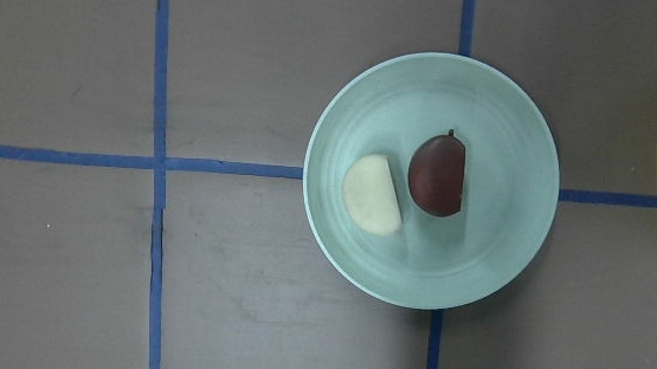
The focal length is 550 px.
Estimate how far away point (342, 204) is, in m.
0.454
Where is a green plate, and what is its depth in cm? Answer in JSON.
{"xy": [444, 261], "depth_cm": 46.0}
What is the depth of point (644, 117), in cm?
44.3
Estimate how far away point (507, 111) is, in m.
0.432
